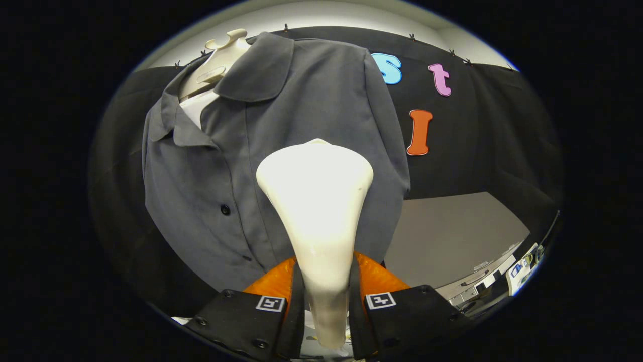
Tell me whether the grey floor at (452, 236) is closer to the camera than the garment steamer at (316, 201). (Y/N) N
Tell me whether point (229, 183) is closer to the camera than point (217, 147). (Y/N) N
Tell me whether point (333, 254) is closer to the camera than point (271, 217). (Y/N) Y
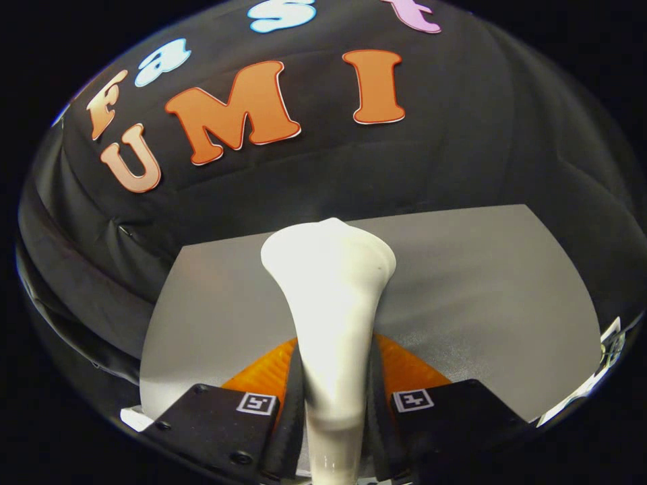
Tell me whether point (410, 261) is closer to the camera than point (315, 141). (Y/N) Y
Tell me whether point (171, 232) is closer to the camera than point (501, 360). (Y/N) N
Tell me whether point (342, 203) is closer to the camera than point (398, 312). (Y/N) N
